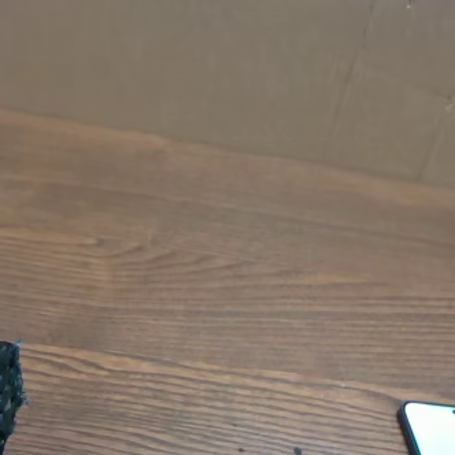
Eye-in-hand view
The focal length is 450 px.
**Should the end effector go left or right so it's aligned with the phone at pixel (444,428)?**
right

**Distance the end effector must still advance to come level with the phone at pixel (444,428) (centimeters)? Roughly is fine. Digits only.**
12

